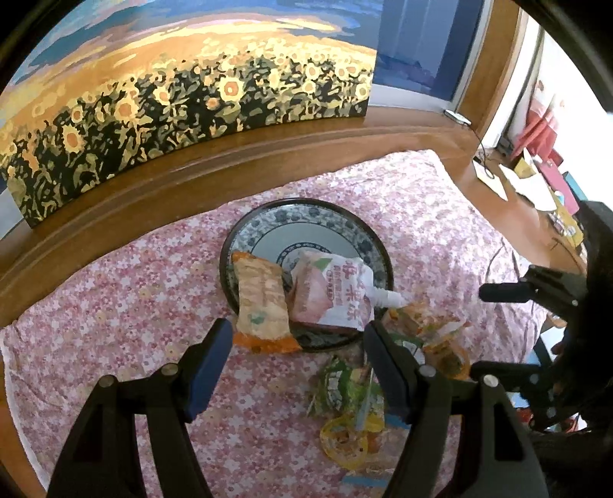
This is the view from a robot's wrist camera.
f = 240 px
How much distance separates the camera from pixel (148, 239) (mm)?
206 millimeters

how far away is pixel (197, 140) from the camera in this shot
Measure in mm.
214 millimeters

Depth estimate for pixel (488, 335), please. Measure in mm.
206 millimeters

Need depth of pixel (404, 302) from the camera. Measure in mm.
230 millimeters

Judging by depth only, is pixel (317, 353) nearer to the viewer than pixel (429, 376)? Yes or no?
no

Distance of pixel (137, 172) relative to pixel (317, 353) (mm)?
247 millimeters

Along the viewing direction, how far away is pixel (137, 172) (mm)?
187 millimeters

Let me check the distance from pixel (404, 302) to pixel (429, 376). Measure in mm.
176 millimeters

